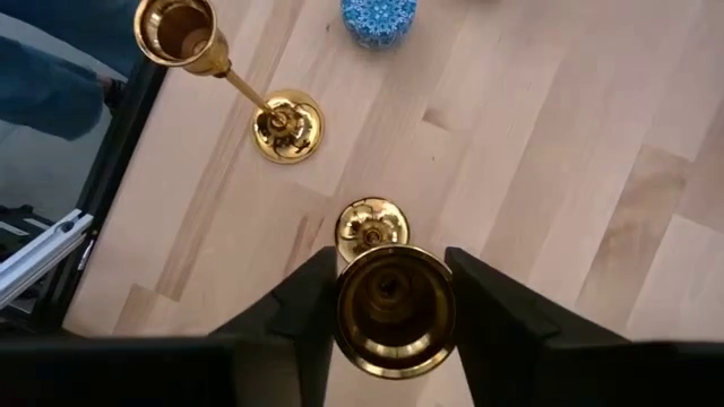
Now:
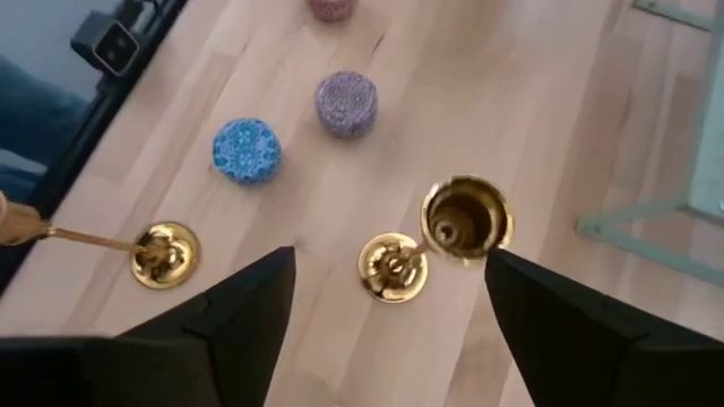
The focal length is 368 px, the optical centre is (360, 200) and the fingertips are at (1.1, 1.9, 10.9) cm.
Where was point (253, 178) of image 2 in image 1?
[391, 35]
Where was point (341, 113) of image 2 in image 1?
out of view
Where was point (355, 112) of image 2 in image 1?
out of view
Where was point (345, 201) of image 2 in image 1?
[483, 69]
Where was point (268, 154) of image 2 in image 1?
[407, 5]
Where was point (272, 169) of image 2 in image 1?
[408, 25]
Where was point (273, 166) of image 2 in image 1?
[410, 23]
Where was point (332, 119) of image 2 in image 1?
out of view
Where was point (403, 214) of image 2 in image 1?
[549, 84]
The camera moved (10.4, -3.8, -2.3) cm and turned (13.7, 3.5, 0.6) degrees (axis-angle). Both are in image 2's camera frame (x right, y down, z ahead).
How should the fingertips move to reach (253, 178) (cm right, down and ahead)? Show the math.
In image 1: (391, 35)
Lens distortion: small
Without the rotation = (391, 35) rotated by (-13.7, -3.5, -0.6) degrees = (366, 132)
Disparity in x = 366 − 253 = 113 px
Pixels from centre = 366 − 360 = 6 px
Depth = (focal length × move right − pixels from centre × move ahead) ÷ disparity = (368 × 10.4 − 6 × (-2.3)) ÷ 113 = (3827.2 − (-13.8)) ÷ 113 = 3841 ÷ 113 = 34.0 cm
Right of the camera = (x − centre x) × depth ÷ focal length = (253 − 360) × 34.0 ÷ 368 = -9.9 cm
Down from the camera = (y − centre y) × depth ÷ focal length = (178 − 200) × 34.0 ÷ 368 = -2.0 cm
From the fingertips = (right, down, depth) − fingertips = (-9.9, -2.0, 34.0) − (1.1, 1.9, 10.9) = (-11.0, -3.9, 23.1) cm
Would closing now pinch that exact spot? no
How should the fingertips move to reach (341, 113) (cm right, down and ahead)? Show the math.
In image 1: out of view, so can't triangulate
Estimated depth ≈ 35.6 cm
Right of the camera = (x − centre x) × depth ÷ focal length = (341 − 360) × 35.6 ÷ 368 = -1.8 cm
Down from the camera = (y − centre y) × depth ÷ focal length = (113 − 200) × 35.6 ÷ 368 = -8.4 cm
From the fingertips = (right, down, depth) − fingertips = (-1.8, -8.4, 35.6) − (1.1, 1.9, 10.9) = (-2.9, -10.3, 24.7) cm
Would closing now pinch that exact spot? no
